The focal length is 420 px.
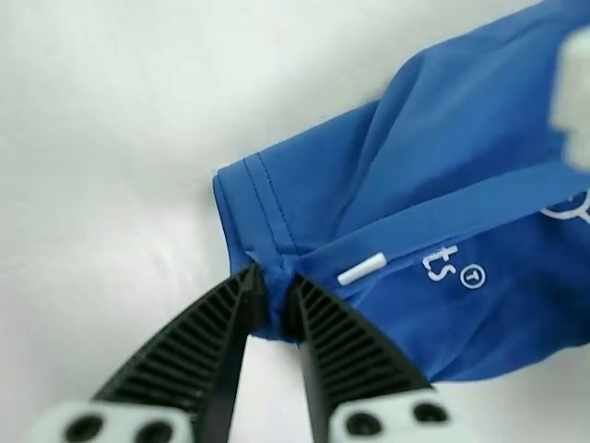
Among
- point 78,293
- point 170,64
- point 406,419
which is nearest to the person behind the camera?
point 406,419

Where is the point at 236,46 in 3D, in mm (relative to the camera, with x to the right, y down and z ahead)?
(-28, -83, 198)

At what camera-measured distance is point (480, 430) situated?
0.790 feet

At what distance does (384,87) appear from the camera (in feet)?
0.654

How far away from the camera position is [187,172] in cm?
21.4

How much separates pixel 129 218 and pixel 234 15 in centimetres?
11.5

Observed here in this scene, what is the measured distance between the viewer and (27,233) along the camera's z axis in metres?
0.228

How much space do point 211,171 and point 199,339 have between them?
0.130m

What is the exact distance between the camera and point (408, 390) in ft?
0.262

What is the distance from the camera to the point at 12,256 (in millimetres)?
231

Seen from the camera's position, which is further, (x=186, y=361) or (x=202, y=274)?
(x=202, y=274)

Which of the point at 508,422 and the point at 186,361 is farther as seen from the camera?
the point at 508,422

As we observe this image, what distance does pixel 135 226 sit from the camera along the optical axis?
0.732 feet

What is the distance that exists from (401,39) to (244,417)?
0.730ft

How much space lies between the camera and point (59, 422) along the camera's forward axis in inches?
2.77

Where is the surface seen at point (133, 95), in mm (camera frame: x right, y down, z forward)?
(-80, -62, 207)

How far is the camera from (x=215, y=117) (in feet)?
0.678

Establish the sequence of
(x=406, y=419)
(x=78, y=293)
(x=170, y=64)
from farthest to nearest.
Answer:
(x=78, y=293), (x=170, y=64), (x=406, y=419)

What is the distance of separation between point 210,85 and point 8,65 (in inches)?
4.02

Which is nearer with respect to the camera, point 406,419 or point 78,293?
point 406,419

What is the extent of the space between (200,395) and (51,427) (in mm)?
26

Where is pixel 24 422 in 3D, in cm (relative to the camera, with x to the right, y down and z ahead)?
(-16.9, 12.5, 25.9)

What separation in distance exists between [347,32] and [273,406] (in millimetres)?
206
